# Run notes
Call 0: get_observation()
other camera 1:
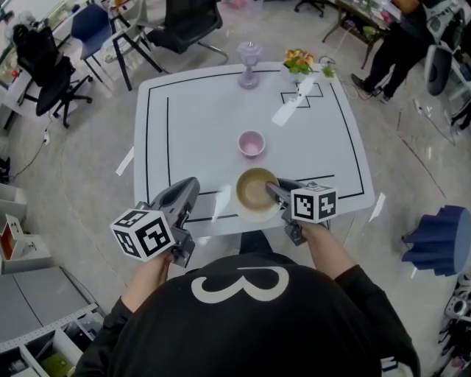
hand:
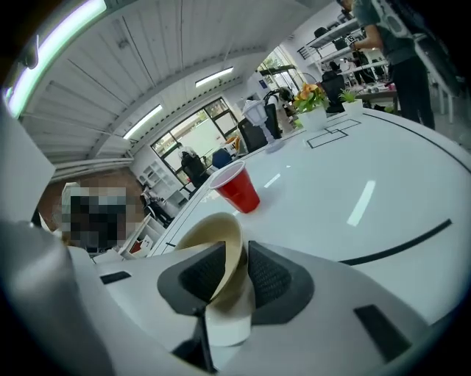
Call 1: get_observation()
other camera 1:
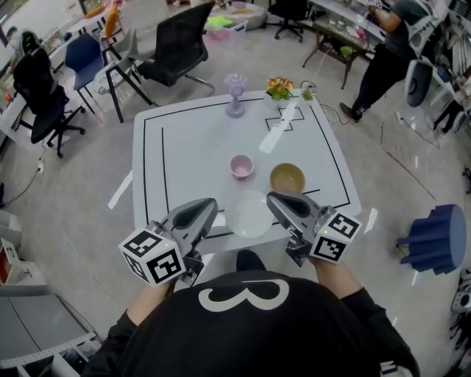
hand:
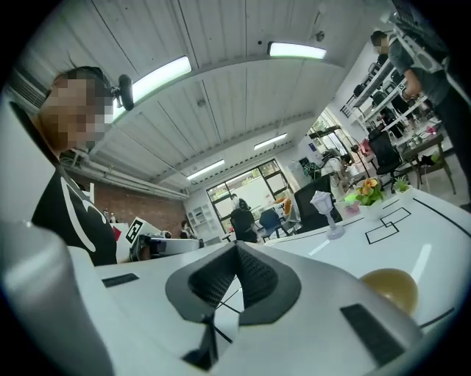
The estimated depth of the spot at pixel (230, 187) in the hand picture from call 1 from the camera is 4.335 m.
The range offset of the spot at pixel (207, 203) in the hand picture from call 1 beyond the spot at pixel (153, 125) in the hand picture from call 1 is 2.712 m.
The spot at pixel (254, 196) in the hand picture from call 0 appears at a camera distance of 0.190 m.
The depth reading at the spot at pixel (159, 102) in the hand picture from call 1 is 1.225 m.
